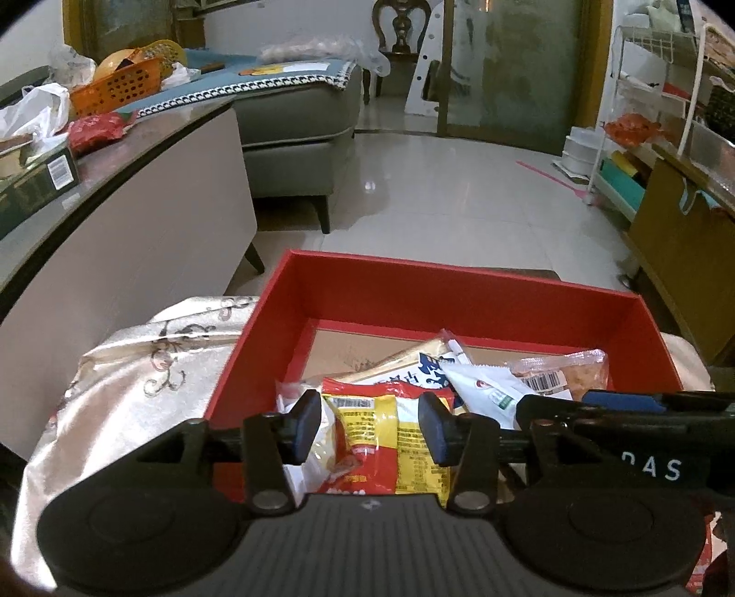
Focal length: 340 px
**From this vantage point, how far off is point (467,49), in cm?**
That's 121.2 centimeters.

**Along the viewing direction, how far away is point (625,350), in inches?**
8.6 inches from the camera.

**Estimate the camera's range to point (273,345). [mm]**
It's 215 millimeters away.

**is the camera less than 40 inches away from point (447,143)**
No

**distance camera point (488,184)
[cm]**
Point (488,184) sits about 110.4 centimeters away.

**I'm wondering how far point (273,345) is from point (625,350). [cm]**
About 27.0 centimeters.

